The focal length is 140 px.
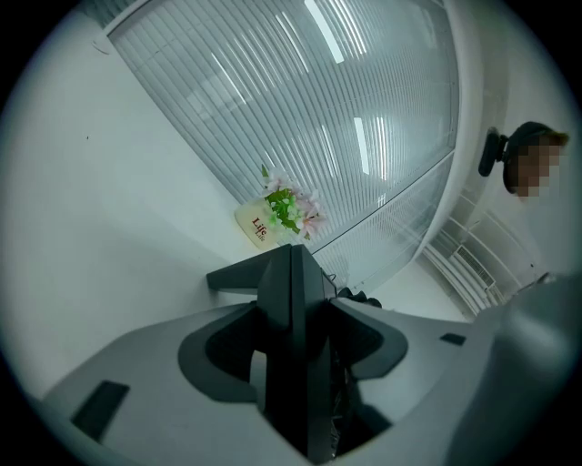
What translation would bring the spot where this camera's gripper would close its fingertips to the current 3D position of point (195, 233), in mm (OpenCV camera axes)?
(-127, -53, 40)

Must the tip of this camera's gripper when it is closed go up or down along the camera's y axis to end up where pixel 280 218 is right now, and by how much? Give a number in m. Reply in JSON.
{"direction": "up", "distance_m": 0.083}

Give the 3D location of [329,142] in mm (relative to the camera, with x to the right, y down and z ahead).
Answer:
(128, -301, 398)

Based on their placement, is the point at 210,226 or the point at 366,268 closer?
the point at 210,226

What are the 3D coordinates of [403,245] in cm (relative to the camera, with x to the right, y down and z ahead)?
(125.8, 13.7, 128.6)

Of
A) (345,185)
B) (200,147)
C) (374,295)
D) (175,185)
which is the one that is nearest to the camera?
(175,185)

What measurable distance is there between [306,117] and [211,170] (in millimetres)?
309

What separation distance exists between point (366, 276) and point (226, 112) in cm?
165.8

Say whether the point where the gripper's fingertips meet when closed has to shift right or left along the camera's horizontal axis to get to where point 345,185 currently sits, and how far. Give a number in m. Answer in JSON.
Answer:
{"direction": "right", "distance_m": 0.217}

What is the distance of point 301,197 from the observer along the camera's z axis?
285 mm

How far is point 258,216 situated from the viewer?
0.283 metres

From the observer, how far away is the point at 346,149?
17.12 inches

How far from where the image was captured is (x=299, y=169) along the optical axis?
16.90 inches

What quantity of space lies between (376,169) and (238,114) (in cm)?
58.4

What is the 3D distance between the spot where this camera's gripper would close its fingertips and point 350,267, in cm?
102.6

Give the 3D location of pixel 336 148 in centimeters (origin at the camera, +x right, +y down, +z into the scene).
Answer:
(15.6, -29.2, 42.0)

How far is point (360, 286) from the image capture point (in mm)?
1497

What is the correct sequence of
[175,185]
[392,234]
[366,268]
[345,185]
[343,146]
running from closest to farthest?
[175,185]
[343,146]
[345,185]
[392,234]
[366,268]

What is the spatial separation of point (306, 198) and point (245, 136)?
241 mm

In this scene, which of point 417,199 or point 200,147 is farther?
point 417,199

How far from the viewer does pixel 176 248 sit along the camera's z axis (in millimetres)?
110

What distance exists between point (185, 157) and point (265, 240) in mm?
246

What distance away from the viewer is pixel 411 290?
190.3 cm

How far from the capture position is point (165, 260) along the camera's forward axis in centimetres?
9.0

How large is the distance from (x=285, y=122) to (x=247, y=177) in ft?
0.631

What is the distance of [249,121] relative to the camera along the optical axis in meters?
0.291

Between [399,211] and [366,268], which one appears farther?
[366,268]
